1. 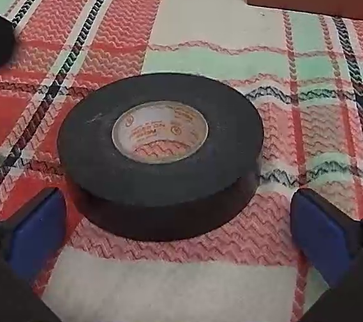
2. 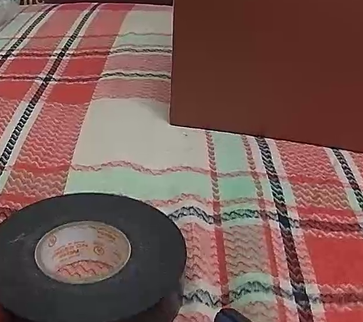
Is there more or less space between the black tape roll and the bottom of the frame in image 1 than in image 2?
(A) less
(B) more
B
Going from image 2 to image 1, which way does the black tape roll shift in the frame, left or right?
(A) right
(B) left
A
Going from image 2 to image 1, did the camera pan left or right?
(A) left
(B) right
A
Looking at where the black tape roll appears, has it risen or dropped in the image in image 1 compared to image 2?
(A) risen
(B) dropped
A
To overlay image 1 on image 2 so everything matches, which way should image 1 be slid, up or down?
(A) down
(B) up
A
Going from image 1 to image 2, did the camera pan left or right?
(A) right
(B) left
A
